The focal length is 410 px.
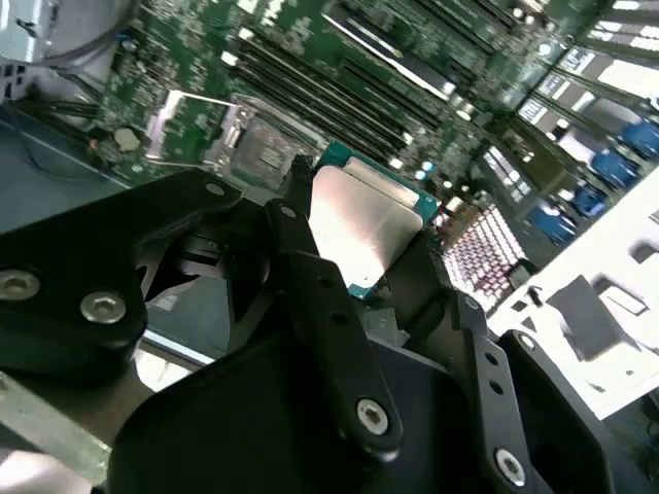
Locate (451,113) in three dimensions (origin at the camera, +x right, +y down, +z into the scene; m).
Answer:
(0.097, -0.103, 0.320)

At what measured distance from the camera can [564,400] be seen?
0.296 ft

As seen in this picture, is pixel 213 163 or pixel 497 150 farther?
pixel 213 163

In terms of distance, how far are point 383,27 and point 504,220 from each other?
6.46 inches

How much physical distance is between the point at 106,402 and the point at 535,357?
9.5 cm

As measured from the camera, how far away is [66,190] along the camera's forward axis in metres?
0.32

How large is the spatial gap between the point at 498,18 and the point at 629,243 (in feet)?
0.82

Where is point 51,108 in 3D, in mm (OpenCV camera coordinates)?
(-237, -118, 348)

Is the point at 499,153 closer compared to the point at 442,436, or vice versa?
the point at 442,436

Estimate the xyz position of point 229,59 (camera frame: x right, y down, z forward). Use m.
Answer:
(-0.071, -0.134, 0.293)

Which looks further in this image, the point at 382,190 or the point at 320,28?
the point at 320,28

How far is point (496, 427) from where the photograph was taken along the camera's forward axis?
2.83 inches

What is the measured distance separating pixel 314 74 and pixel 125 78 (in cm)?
15.2

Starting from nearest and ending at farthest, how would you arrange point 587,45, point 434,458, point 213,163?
point 434,458 < point 587,45 < point 213,163

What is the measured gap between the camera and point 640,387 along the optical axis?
0.49 metres

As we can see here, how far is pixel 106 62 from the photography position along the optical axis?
1.080 ft

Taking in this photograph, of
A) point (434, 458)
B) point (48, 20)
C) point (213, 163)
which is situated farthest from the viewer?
point (213, 163)

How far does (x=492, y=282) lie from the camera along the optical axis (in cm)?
26.3

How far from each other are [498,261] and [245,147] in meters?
0.22

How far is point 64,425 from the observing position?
5.6cm

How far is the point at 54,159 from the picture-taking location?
342 mm

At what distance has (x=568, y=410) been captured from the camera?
3.50 inches

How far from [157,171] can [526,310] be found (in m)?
0.32
